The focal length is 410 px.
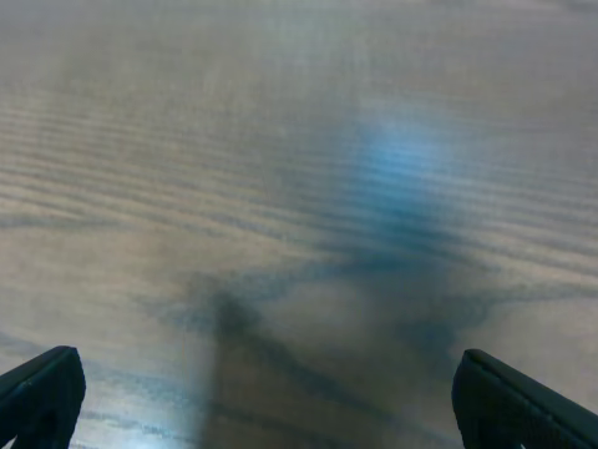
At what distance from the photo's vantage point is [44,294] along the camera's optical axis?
0.589 ft

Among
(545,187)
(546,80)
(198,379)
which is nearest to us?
(198,379)

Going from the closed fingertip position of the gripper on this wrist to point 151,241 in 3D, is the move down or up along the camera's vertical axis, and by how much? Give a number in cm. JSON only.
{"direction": "up", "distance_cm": 2.6}

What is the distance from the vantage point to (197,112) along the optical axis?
0.223 metres

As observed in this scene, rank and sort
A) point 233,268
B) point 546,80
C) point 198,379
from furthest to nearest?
point 546,80, point 233,268, point 198,379

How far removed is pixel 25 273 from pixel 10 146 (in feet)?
0.257

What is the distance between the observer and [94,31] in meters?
0.247

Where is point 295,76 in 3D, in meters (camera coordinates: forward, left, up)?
(0.235, 0.002, 0.086)

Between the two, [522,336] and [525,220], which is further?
[525,220]

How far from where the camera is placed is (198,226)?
0.196 meters

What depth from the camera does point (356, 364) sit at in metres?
0.173

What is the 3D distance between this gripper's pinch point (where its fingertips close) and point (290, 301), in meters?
0.089

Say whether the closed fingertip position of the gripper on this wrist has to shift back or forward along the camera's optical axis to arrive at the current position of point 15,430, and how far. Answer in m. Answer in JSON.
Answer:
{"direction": "back", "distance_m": 0.027}

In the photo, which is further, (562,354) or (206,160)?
(206,160)

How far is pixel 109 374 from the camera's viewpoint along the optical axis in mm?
167

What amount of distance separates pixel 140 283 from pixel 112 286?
1.3 cm

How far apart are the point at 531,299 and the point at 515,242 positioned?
27 millimetres

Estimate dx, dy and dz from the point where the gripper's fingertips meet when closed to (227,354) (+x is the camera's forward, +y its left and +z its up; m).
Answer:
(0.078, 0.022, -0.022)

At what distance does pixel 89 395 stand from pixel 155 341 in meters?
0.035

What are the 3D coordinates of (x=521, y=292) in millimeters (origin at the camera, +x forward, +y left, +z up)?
(189, -99, -30)

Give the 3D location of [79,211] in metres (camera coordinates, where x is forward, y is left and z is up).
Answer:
(0.197, 0.112, 0.007)

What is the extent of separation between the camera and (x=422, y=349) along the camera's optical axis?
0.177 m

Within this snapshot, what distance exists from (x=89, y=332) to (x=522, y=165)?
226 millimetres

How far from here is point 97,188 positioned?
0.664 feet

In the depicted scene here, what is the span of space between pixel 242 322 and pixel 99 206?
0.096 meters

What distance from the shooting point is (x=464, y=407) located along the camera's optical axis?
94 mm

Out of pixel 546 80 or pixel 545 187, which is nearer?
pixel 545 187
